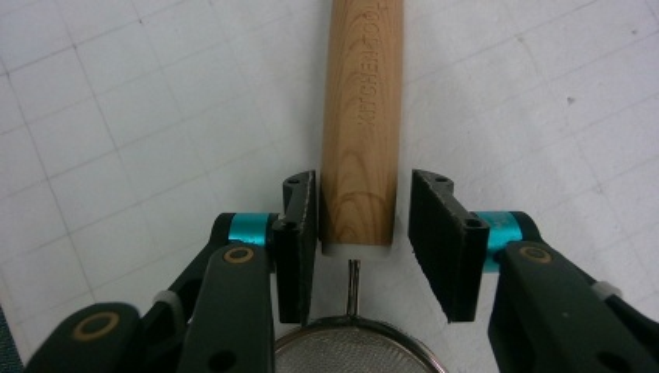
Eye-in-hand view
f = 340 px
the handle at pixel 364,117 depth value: 8.6 centimeters
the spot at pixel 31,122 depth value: 11.1 centimeters
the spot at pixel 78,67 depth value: 11.4 centimeters
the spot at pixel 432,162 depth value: 11.3 centimeters
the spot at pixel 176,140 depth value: 11.2 centimeters
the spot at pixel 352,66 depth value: 9.0 centimeters
